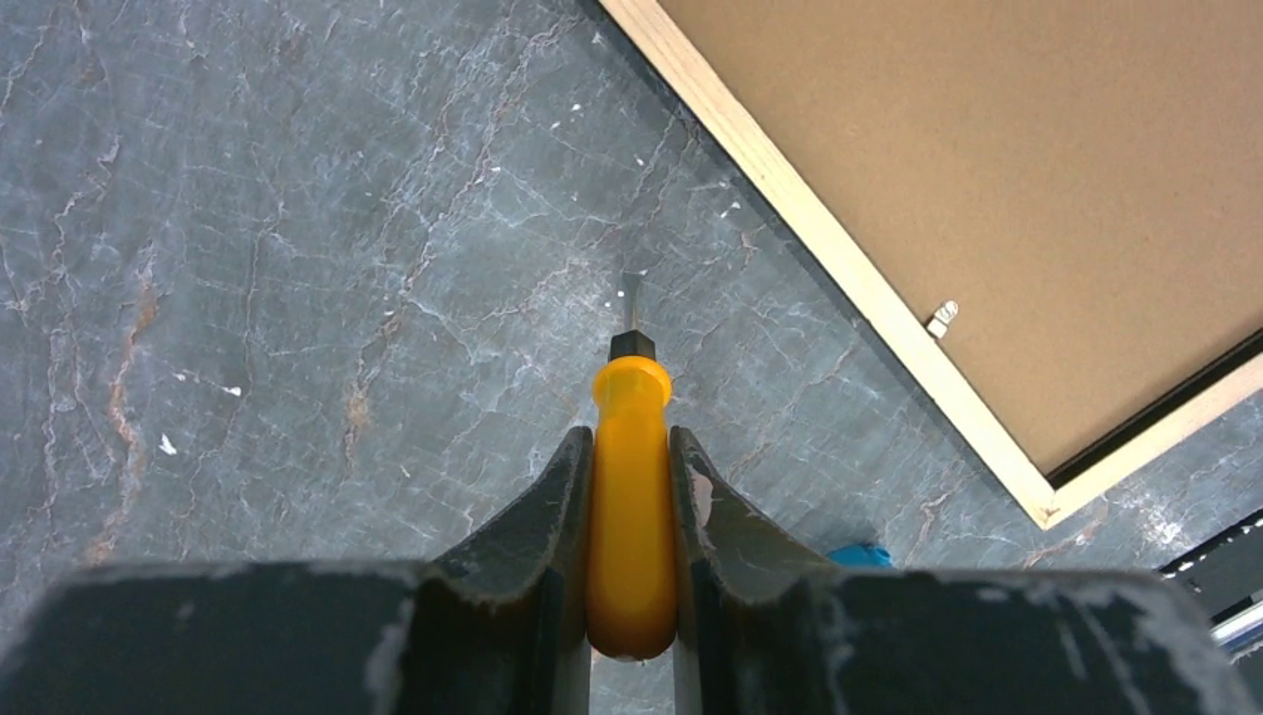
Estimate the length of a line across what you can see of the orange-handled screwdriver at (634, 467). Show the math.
Real span ≈ 1.4 cm
Opposite edges: (593, 467), (669, 467)
Span in pixels = 669 − 593 = 76 px
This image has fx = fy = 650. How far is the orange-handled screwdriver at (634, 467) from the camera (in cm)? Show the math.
Depth = focal length × real span / span in pixels = 650 × 1.4 / 76 = 12.0 cm
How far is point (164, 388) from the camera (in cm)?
29.5
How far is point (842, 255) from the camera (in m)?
0.263
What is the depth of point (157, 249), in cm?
27.3
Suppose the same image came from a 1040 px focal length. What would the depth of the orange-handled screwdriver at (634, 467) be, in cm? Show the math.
Depth = focal length × real span / span in pixels = 1040 × 1.4 / 76 = 19.2 cm
